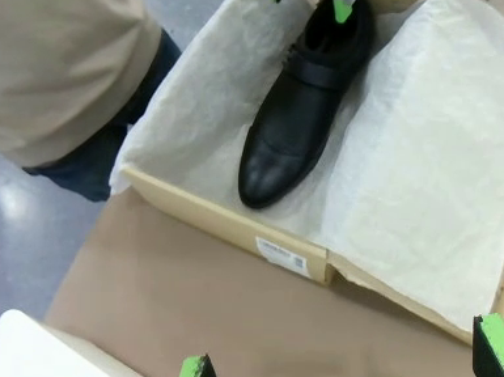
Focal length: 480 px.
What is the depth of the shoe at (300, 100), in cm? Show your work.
True size ≈ 7.5 cm
Endpoints: (272, 87), (332, 116)
Size in the image = √((332 − 272)² + (116 − 87)²) = 67 px
Distance from the camera = focal length × true size / size in the image = 480 × 7.5 / 67 = 53.7 cm
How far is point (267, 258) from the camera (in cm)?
47.9
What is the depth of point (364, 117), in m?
0.46
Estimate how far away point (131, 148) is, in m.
0.43
